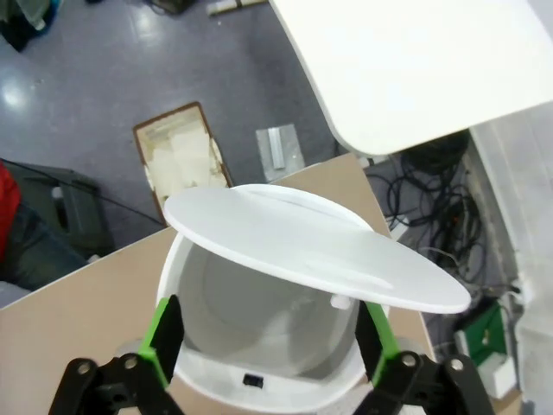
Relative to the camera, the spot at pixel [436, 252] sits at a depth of 1.205 m.
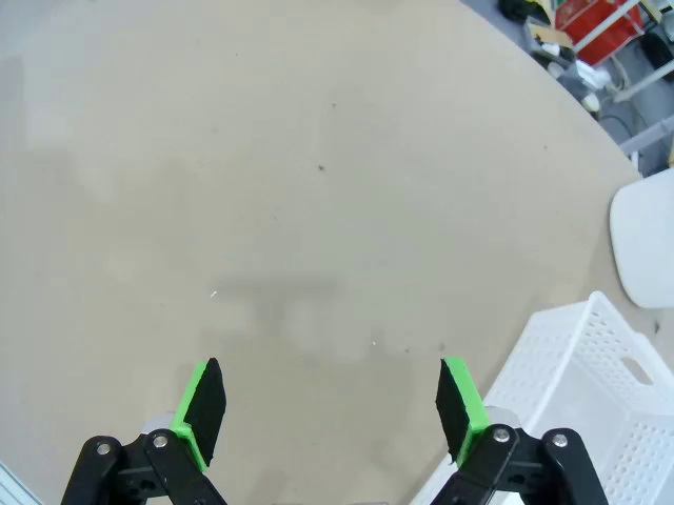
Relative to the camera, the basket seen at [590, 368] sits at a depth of 0.281 m.
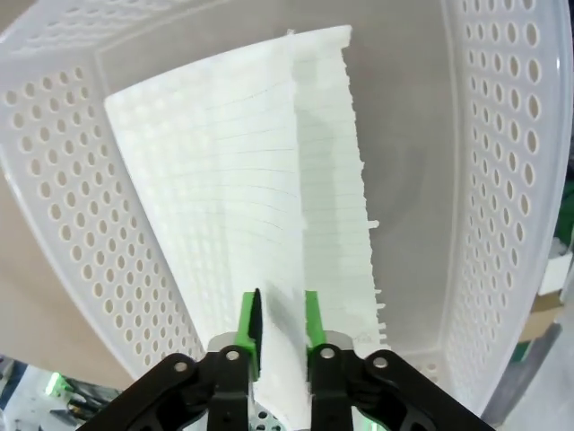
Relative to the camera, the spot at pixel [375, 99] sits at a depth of 0.143 m.
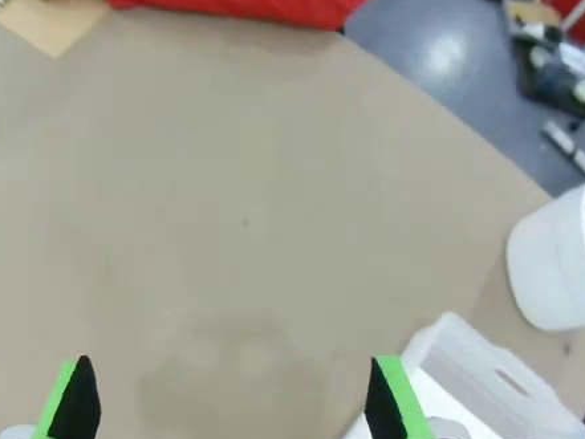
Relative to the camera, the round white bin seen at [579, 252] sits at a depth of 0.373 m.
